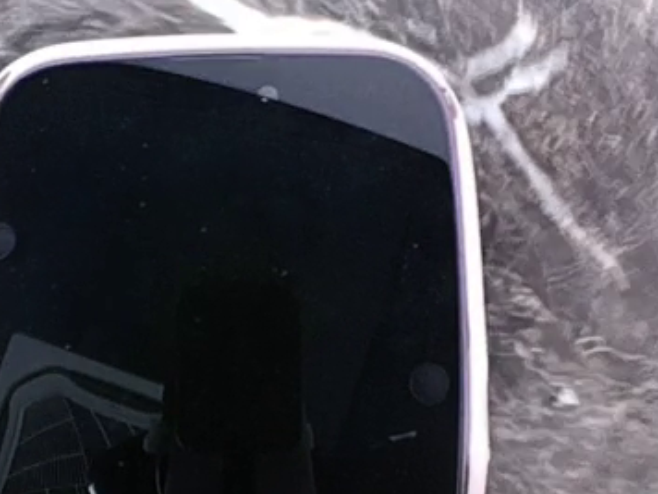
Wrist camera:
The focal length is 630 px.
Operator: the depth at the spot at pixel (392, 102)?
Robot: Approximately 4.1in.
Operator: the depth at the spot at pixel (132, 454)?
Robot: Approximately 3.4in.
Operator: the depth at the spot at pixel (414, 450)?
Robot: Approximately 3.7in.
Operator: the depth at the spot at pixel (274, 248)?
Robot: Approximately 3.8in.
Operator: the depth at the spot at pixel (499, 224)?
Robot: Approximately 4.6in.
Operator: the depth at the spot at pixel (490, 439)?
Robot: Approximately 4.5in.
